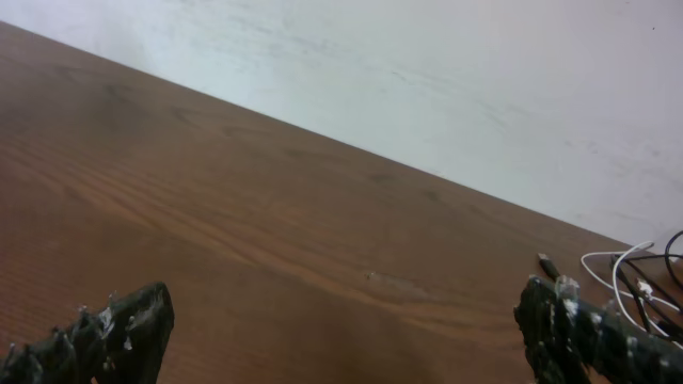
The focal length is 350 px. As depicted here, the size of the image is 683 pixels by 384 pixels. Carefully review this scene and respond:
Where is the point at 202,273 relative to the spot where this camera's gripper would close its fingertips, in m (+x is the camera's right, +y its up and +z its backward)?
(-0.118, -0.037, -0.205)

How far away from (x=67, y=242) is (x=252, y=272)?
0.505 feet

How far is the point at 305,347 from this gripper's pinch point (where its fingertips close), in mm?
197

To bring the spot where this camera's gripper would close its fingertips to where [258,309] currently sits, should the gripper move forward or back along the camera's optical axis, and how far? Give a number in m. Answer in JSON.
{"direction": "forward", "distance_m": 0.191}

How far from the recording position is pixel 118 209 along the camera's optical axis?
0.334 metres

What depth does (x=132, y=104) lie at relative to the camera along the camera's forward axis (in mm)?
520

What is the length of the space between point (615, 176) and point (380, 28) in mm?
454

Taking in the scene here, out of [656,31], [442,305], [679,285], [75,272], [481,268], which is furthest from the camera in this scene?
[679,285]

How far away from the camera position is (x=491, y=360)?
1.014 ft

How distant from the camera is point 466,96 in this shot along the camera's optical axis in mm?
552

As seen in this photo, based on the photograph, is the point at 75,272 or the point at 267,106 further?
the point at 267,106

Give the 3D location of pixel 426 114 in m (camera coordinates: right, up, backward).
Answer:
(0.147, 0.126, -0.577)

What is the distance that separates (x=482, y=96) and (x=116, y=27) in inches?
25.19

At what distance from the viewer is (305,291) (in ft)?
1.036

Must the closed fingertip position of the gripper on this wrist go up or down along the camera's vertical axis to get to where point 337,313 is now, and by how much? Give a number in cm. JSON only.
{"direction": "down", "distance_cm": 7.4}

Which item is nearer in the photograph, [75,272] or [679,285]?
[75,272]

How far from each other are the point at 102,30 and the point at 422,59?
1.851 feet

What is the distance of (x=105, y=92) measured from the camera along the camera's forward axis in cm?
52.4

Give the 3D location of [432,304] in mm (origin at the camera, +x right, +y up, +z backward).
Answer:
(95, -115, -347)

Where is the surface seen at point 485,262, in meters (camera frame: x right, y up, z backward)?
(0.185, -0.091, -0.434)

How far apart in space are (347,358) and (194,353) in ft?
0.372

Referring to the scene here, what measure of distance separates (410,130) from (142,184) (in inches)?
16.26

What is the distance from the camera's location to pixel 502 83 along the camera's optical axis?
21.00 inches

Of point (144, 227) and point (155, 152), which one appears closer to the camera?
point (144, 227)

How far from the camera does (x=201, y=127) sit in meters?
0.517

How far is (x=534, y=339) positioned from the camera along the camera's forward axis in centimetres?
8.8

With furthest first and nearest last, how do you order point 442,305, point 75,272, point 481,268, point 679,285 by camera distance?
point 679,285 > point 481,268 > point 442,305 > point 75,272
